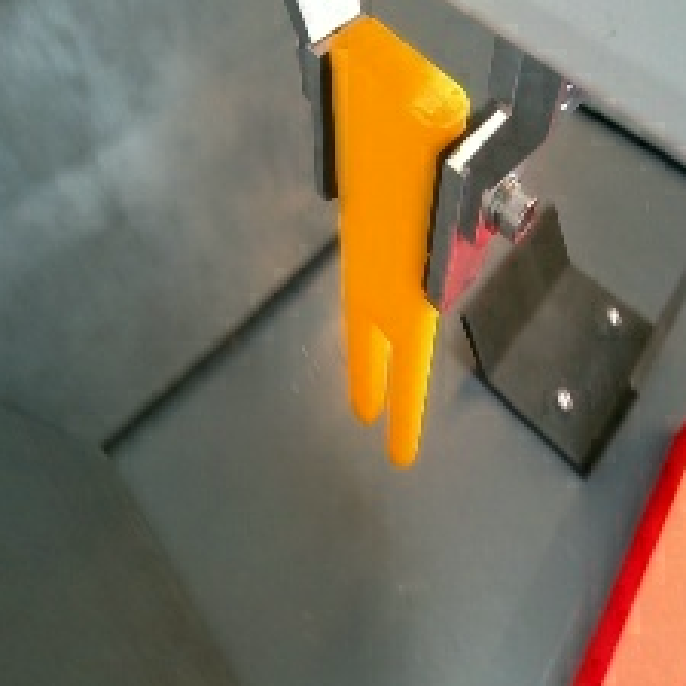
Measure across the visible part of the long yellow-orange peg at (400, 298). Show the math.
Physical span ≈ 14.5 cm
Edges: (400, 41), (400, 464)
Span in the image = 464 - 41 = 423 px
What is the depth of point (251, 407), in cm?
32.0
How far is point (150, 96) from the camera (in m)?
0.318
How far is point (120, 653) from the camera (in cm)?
20.8
